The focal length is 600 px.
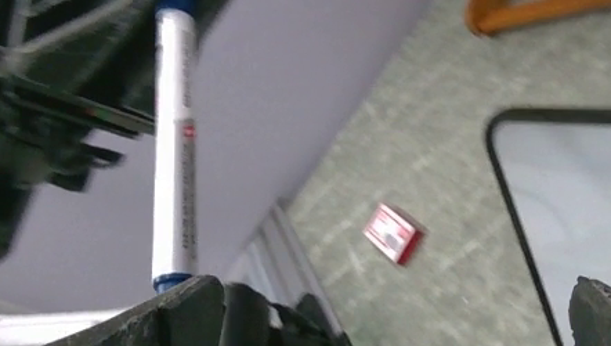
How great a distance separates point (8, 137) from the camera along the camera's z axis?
1.027ft

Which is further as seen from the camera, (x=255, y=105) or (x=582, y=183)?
(x=255, y=105)

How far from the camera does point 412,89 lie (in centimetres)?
68.7

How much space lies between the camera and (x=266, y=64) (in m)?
0.744

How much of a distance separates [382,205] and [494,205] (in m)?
0.142

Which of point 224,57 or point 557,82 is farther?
point 224,57

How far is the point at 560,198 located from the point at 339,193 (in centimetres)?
48.8

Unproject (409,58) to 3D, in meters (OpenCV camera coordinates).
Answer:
(0.127, -0.137, 0.722)

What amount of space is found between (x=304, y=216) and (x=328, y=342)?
208 millimetres

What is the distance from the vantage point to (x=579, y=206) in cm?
22.8

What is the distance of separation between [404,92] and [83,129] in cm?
46.0

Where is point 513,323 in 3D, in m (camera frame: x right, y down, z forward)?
(0.155, 0.112, 0.424)

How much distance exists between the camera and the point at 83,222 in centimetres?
77.2

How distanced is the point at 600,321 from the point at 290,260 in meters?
0.629

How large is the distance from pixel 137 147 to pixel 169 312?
2.133 feet

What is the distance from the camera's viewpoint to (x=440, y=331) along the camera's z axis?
0.483 meters

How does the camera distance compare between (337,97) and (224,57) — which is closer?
(224,57)

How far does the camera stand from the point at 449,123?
600 millimetres

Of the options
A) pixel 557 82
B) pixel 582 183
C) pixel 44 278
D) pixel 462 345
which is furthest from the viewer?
pixel 44 278

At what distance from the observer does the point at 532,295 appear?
0.420m

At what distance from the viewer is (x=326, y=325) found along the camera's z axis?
0.613 metres

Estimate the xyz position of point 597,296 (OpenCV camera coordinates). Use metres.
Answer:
(0.061, 0.026, 0.115)

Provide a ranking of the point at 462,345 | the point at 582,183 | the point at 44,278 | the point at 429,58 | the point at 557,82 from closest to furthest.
the point at 582,183 < the point at 462,345 < the point at 557,82 < the point at 429,58 < the point at 44,278
